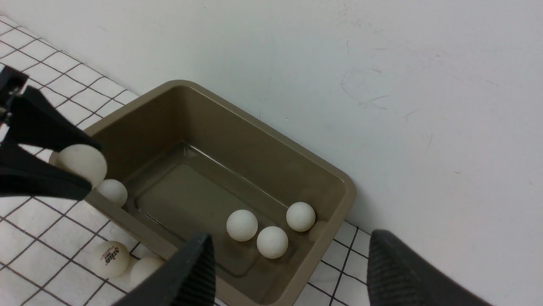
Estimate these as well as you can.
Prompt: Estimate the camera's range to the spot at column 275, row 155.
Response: 53.2cm

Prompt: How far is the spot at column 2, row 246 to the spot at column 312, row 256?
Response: 34.2cm

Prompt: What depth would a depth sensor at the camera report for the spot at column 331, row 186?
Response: 51.2cm

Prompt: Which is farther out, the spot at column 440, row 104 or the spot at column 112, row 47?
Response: the spot at column 112, row 47

